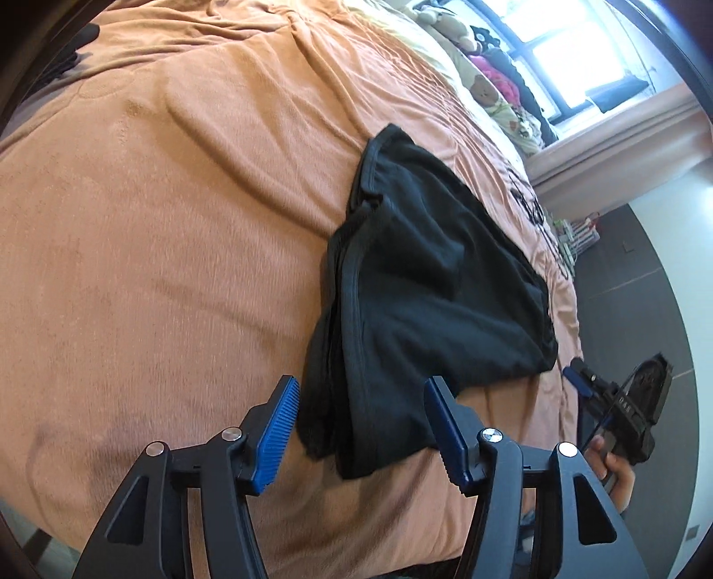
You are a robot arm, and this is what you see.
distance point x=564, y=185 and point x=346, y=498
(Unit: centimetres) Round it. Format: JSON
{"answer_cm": 196}
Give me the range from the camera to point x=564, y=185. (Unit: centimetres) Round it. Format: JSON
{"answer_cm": 125}
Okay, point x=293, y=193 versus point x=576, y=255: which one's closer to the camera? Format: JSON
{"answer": "point x=293, y=193"}
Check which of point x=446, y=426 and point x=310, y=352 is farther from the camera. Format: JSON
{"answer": "point x=310, y=352"}
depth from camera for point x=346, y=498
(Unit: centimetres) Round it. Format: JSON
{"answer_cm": 12}
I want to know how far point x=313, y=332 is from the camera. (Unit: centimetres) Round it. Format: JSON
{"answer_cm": 14}
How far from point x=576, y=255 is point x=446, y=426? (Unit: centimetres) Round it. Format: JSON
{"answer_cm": 211}
